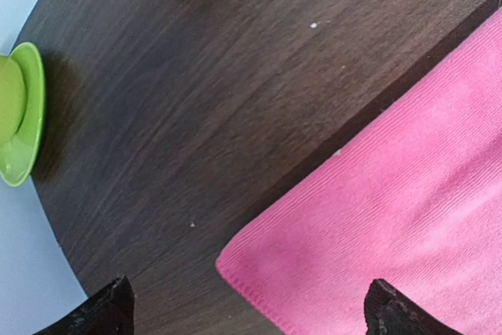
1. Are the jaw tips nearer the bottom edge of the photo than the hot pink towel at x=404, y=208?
Yes.
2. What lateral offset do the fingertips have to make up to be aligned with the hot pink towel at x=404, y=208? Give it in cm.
It comes to 7.1 cm to the right.
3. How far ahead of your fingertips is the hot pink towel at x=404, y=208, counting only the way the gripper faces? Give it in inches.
I'd say 1.2 in.
